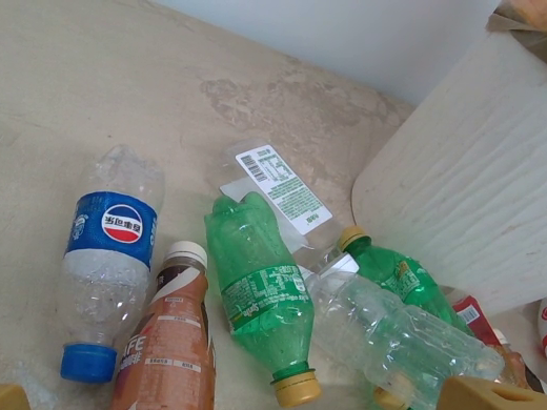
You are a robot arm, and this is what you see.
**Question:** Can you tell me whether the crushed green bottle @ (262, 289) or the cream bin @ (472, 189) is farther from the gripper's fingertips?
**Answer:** the cream bin

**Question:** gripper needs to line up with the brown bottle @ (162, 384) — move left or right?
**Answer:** left

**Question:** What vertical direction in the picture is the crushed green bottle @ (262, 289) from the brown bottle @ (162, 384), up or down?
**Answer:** up

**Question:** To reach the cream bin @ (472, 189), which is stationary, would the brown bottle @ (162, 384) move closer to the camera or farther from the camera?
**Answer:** farther

